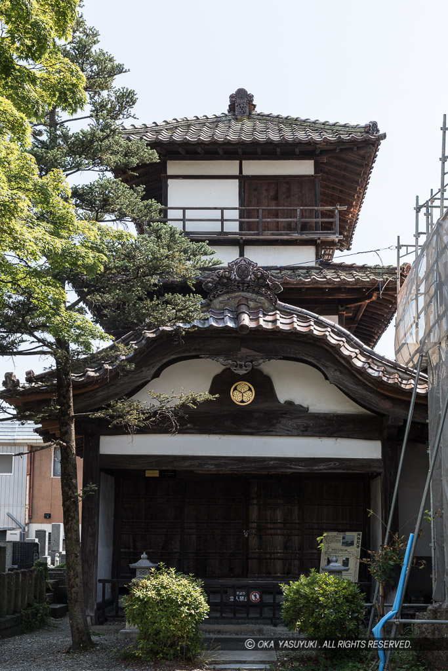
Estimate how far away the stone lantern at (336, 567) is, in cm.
946.9
